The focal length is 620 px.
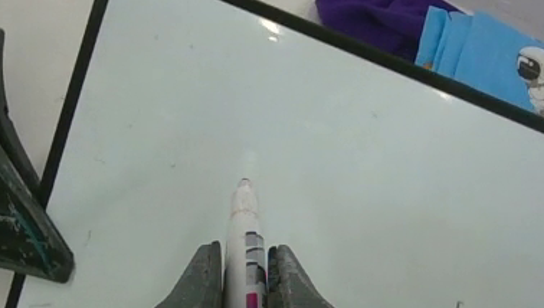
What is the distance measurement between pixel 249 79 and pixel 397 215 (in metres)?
0.082

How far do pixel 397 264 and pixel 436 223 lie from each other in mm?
23

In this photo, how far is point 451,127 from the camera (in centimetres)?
24.4

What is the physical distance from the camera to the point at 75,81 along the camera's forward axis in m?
0.268

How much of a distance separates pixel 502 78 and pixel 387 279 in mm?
318

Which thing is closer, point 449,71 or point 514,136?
point 514,136

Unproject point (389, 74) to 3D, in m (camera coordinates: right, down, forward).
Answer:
(0.045, -0.031, 0.244)

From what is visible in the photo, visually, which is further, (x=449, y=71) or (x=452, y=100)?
(x=449, y=71)

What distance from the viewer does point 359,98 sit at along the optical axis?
248 millimetres

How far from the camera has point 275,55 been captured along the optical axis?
0.251m

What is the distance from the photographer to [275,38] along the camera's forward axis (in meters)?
0.249

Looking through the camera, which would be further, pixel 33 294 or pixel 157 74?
pixel 33 294

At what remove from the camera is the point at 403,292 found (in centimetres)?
26.1

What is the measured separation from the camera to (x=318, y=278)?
0.873 feet

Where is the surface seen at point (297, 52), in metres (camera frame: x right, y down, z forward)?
(0.010, -0.040, 0.249)

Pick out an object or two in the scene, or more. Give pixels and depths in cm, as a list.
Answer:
- marker (242, 220): 15.9 cm

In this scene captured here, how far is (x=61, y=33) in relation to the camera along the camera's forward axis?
0.490 metres

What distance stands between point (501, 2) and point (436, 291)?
0.473 metres
